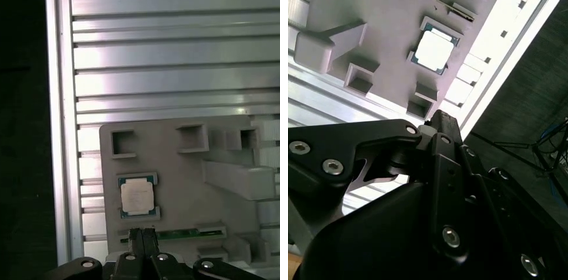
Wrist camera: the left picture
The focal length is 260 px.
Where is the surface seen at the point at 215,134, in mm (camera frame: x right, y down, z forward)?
(107, -7, 377)

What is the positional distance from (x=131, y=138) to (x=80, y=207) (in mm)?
122

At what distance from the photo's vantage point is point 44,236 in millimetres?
1181

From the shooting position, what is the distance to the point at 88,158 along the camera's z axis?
1.208ft

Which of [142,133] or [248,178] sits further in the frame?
[142,133]

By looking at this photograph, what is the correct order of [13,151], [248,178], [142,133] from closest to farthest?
[248,178] < [142,133] < [13,151]

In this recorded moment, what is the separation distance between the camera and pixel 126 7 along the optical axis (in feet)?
1.236

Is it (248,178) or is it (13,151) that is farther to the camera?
(13,151)

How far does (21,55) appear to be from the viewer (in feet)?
3.889

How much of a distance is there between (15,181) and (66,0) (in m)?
1.014

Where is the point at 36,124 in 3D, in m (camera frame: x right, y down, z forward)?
(-0.485, -0.075, 1.186)

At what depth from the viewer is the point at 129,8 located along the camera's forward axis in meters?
0.377

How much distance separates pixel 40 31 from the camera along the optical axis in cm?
119.7

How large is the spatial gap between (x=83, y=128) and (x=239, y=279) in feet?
0.997

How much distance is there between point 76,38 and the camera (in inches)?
14.59

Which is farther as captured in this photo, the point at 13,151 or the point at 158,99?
the point at 13,151

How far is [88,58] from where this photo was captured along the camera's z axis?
1.219 ft

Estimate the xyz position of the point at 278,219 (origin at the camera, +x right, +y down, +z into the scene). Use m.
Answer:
(0.202, 0.116, 0.386)

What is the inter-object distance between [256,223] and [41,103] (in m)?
1.069

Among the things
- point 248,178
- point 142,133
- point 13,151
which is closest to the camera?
point 248,178

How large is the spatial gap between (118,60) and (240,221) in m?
0.290

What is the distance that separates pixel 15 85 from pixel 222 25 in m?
1.068

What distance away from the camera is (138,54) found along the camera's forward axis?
1.235ft
